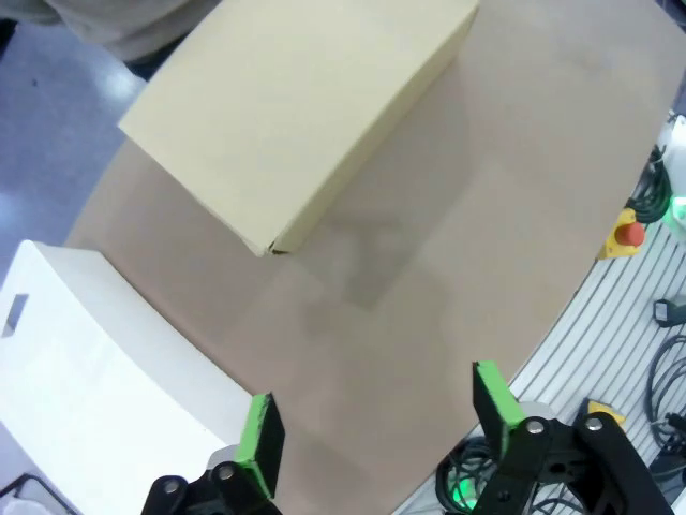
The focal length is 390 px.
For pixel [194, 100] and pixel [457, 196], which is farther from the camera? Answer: pixel [457, 196]
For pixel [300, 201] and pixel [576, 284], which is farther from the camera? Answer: pixel [576, 284]
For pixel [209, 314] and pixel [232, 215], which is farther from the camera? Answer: pixel [209, 314]
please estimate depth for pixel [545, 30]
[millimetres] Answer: 415
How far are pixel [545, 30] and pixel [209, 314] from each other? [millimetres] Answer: 595
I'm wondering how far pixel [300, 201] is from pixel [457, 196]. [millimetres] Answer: 206
